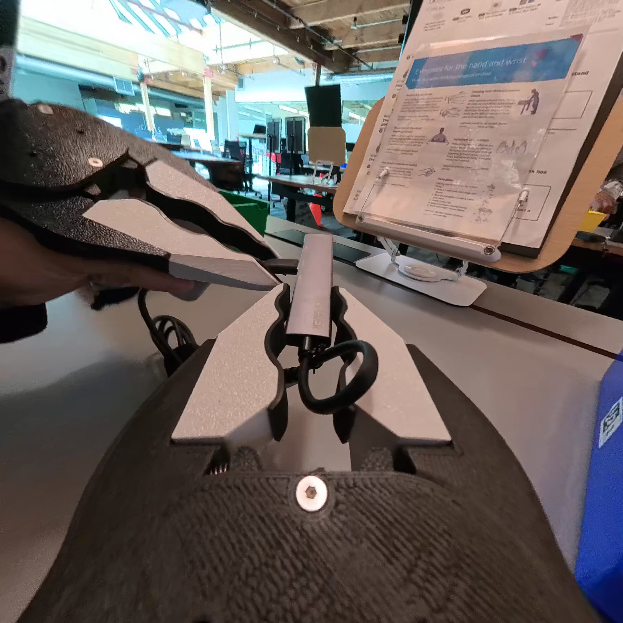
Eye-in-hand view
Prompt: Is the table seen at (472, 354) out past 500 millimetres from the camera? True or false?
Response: False

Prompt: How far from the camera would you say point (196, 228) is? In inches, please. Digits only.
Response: 6.6

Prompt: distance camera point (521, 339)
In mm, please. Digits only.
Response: 357

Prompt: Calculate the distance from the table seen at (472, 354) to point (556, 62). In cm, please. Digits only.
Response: 39.4

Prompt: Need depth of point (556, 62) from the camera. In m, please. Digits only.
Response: 0.338

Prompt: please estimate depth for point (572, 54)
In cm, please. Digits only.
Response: 33.1

